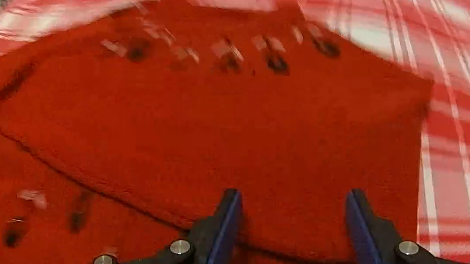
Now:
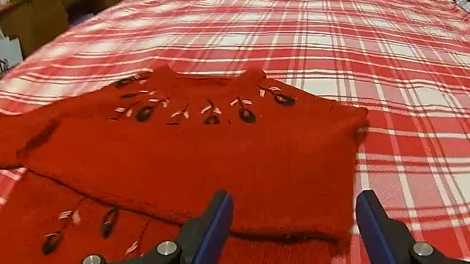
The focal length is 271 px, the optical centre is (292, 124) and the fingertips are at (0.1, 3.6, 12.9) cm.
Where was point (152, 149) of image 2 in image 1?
[146, 105]
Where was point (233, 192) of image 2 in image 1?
[255, 185]
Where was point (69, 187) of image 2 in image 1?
[39, 157]
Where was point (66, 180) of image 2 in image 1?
[38, 147]
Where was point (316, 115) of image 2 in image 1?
[368, 75]
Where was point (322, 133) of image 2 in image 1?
[377, 102]
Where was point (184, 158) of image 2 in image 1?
[188, 121]
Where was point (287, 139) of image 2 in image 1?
[331, 104]
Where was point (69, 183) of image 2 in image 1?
[40, 153]
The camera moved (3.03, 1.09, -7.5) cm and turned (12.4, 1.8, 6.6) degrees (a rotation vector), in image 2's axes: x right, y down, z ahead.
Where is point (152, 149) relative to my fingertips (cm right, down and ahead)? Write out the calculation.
In image 1: (146, 105)
Lens distortion: too large to triangulate
Depth by eye ≈ 24.1 cm
Right of the camera ≈ -13.8 cm
Down from the camera ≈ 2.5 cm
From the fingertips = (right, down, depth) - fingertips = (-13.8, 2.5, 24.1) - (0.1, 3.6, 12.9) = (-13.9, -1.1, 11.2) cm
Between the fingers? no
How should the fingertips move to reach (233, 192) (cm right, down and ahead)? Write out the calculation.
In image 1: (255, 185)
Lens distortion: small
Corrected for the turn = (255, 185) rotated by (-12.4, -1.8, -6.6) degrees = (254, 256)
Shift in y = 256 - 192 = 64 px
Pixels from centre = 256 - 124 = 132 px
Depth = (focal length · move down - pixels from centre · move ahead) / shift = (271 · 1.09 - 132 · (-7.5)) / 64 = (295.39 - (-990)) / 64 = 1285.39 / 64 = 20.1 cm
Right of the camera ≈ -4.6 cm
Down from the camera ≈ 5.2 cm
From the fingertips = (right, down, depth) - fingertips = (-4.6, 5.2, 20.1) - (0.1, 3.6, 12.9) = (-4.7, 1.6, 7.2) cm
Between the fingers? no
